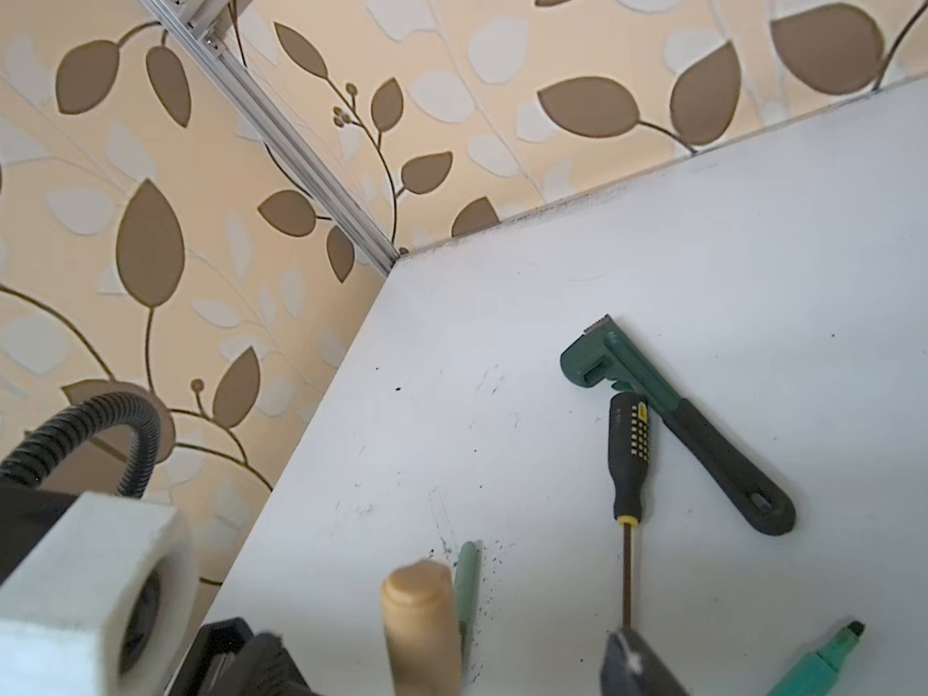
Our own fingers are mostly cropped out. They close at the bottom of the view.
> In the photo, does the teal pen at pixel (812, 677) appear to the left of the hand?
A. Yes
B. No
B
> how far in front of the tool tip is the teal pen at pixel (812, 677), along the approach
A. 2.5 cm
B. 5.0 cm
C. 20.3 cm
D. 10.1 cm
D
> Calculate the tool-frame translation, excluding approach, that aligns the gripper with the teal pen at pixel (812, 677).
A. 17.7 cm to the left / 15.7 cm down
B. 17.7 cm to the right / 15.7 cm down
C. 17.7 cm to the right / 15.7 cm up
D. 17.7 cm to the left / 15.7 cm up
B
